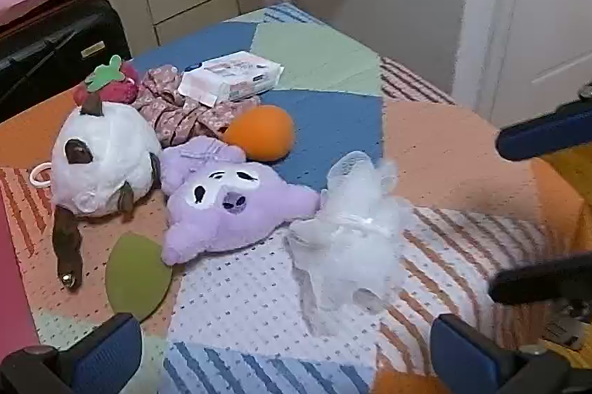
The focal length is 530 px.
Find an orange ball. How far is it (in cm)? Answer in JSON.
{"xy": [265, 130], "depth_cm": 36.0}
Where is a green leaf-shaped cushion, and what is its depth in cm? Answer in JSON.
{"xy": [138, 274], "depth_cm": 28.6}
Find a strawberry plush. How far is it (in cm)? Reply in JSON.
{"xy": [114, 85], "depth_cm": 40.1}
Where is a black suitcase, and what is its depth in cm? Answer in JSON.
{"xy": [40, 60], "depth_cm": 82.8}
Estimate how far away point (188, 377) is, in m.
0.27
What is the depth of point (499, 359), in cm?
10.6
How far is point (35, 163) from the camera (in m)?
0.40
